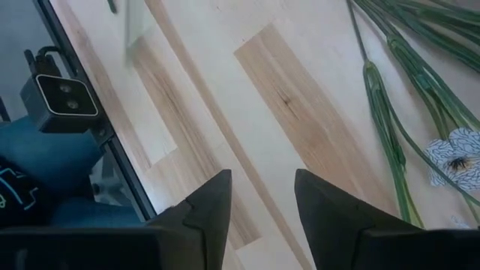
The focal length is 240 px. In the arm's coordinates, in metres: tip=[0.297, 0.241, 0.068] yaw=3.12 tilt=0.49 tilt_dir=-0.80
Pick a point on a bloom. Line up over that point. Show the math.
Bloom: pixel (454, 154)
Where the gripper would land: (292, 158)
Offset right in the image ≈ 0.097 m
Offset up in the image ≈ 0.007 m
Image right, in the arm's axes = (cos(yaw), sin(yaw)) = (cos(3.12), sin(3.12)) = (-1.000, 0.022)
Image up, in the arm's axes = (-sin(yaw), cos(yaw)) = (-0.022, -1.000)
Move = offset right · image right + offset up · image up = 0.097 · (-1.000, 0.022) + 0.007 · (-0.022, -1.000) = (-0.097, -0.005) m
Goal = tip + move = (0.297, 0.241) + (-0.097, -0.005) = (0.200, 0.236) m
Length of the move = √((-0.097)² + (-0.005)²) = 0.097 m
Lined up already (within 0.02 m)? 0.097 ≥ 0.02, so no
